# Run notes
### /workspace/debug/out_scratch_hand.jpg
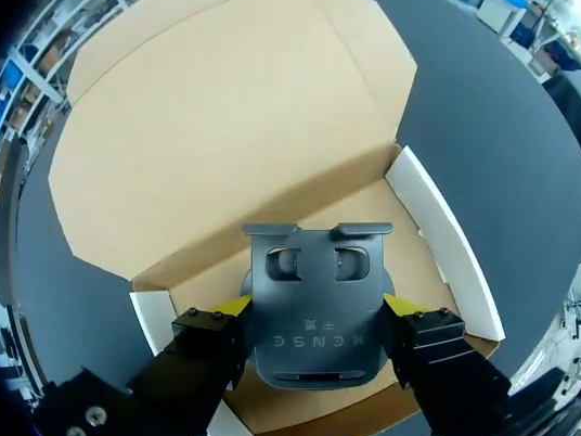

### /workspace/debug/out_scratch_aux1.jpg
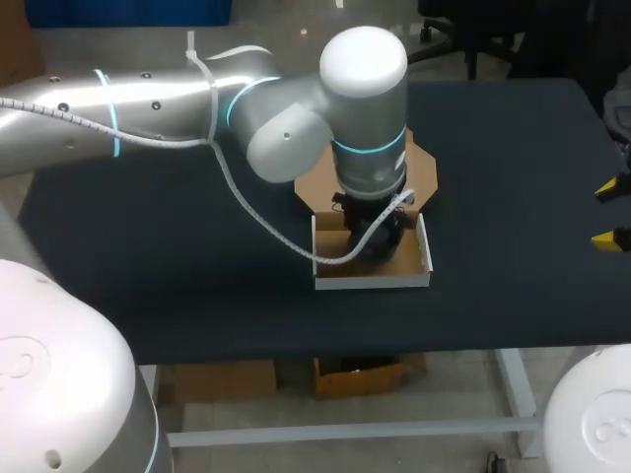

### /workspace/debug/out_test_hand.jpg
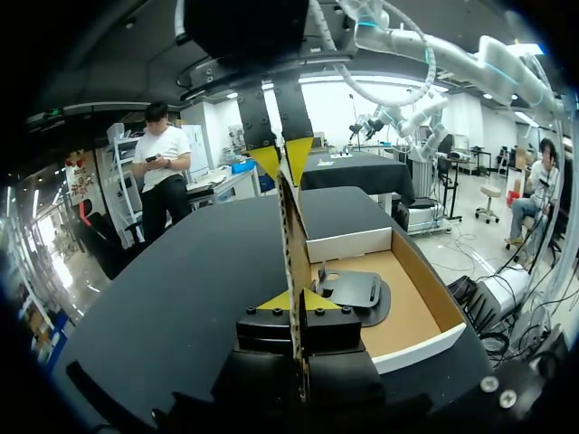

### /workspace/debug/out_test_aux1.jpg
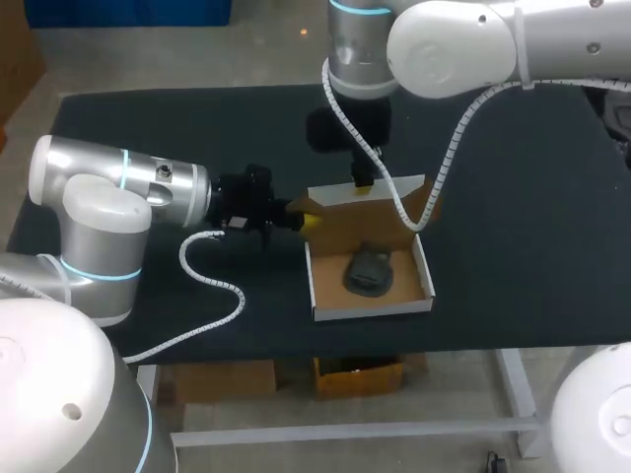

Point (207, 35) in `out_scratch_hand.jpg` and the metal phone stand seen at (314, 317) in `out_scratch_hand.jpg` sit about 0.170 meters from each other.
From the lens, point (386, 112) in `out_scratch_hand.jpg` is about 0.119 meters away.
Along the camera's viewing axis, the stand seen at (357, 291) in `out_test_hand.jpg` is 0.208 meters out.
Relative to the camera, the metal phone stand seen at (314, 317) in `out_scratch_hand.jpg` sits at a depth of 0.097 meters.
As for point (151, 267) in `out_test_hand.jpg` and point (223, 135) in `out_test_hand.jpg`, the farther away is point (223, 135) in `out_test_hand.jpg`.
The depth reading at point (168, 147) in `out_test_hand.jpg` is 1.114 meters.
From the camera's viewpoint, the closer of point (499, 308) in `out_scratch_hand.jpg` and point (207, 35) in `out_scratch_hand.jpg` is point (207, 35) in `out_scratch_hand.jpg`.
